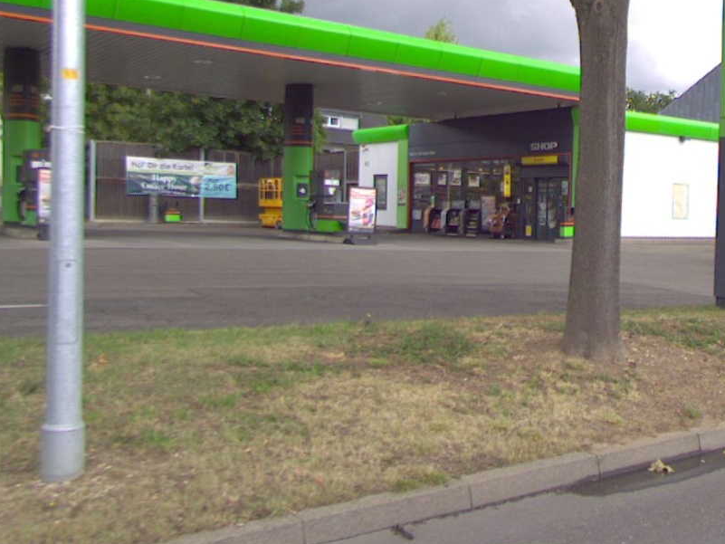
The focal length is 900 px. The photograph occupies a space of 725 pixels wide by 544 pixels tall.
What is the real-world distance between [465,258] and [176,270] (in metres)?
6.98

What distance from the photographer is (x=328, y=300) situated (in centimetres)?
1187

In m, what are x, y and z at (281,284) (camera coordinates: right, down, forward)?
(-1.07, 0.17, 13.00)

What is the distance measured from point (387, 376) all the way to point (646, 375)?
2.07 m

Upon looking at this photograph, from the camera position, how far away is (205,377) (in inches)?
259

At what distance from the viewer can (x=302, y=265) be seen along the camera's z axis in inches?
631

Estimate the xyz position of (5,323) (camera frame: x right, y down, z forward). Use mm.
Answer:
(-3216, 449, 9104)

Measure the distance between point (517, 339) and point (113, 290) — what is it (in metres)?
5.67

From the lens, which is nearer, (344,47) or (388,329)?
(388,329)

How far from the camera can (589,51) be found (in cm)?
730

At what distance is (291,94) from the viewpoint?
2763 cm

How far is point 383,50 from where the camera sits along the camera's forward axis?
78.1 feet

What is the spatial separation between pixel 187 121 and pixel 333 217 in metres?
19.7

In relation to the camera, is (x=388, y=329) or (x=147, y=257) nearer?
(x=388, y=329)

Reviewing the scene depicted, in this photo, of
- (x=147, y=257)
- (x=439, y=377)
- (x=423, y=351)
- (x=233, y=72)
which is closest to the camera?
(x=439, y=377)

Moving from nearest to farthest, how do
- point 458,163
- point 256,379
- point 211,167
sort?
1. point 256,379
2. point 458,163
3. point 211,167

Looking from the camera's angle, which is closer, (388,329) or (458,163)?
(388,329)

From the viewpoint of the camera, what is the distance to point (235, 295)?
1182 centimetres

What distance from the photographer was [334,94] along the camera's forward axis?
3072cm

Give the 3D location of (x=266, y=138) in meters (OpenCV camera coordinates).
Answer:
(-4.48, -6.31, 45.28)

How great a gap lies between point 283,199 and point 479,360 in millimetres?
21169

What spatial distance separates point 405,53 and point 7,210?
10536 millimetres

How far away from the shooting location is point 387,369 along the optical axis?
23.8ft
